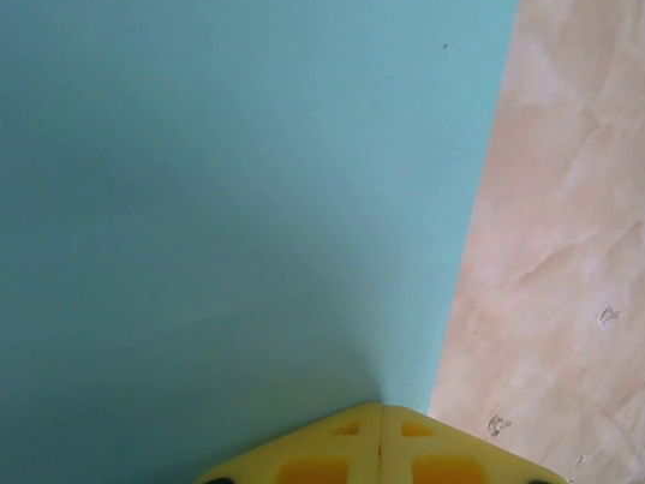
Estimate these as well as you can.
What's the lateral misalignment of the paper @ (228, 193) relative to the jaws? Looks like 1.9 cm left.
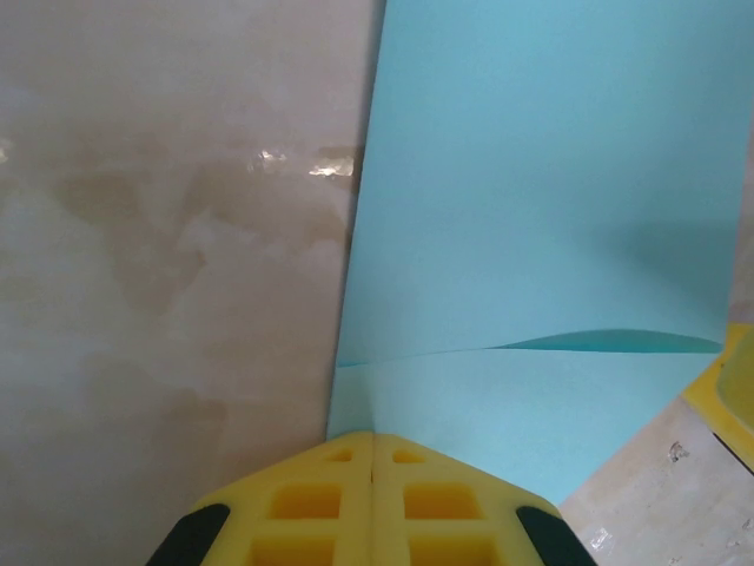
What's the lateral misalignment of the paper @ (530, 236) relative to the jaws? Looks like 3.2 cm right.
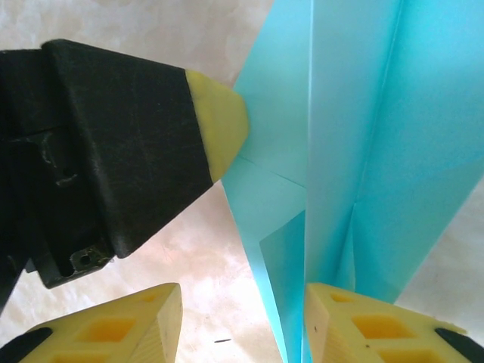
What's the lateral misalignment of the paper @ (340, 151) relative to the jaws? Looks like 3.5 cm right.
